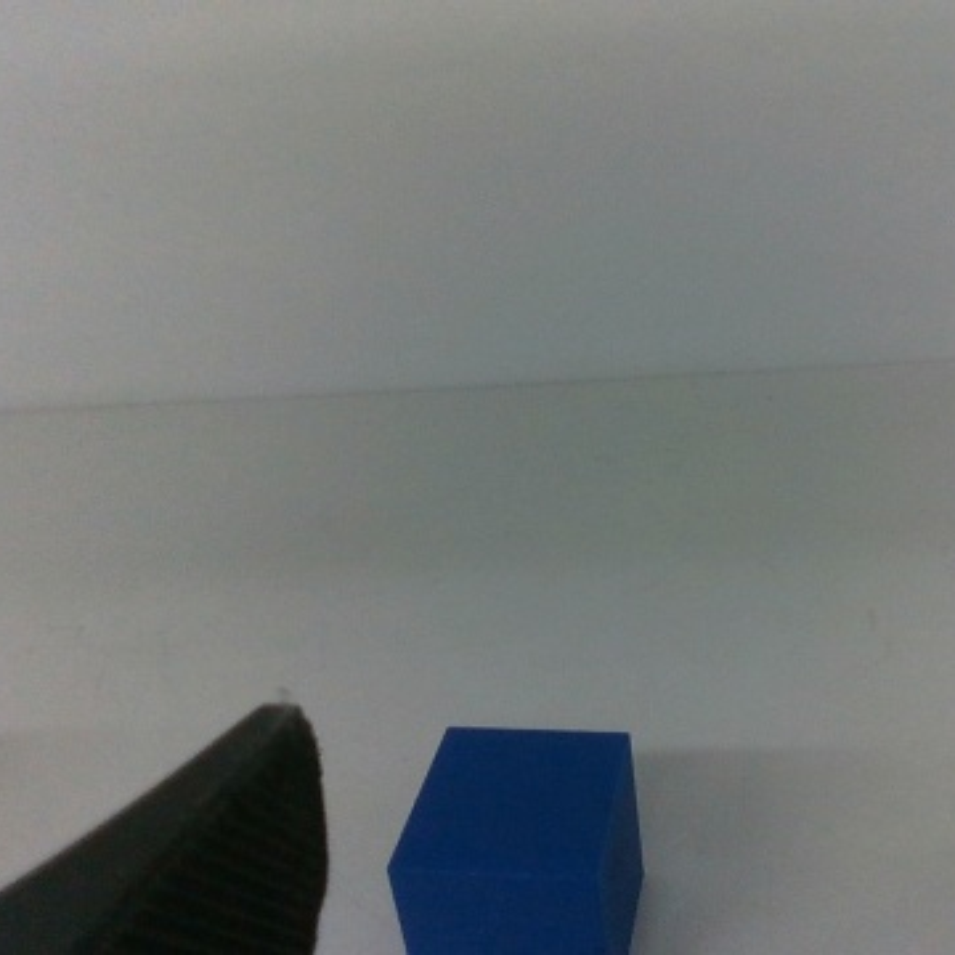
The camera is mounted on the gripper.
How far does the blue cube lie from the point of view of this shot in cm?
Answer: about 27.4 cm
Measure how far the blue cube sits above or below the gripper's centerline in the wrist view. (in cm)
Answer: 10.6 cm down
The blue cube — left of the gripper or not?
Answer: yes
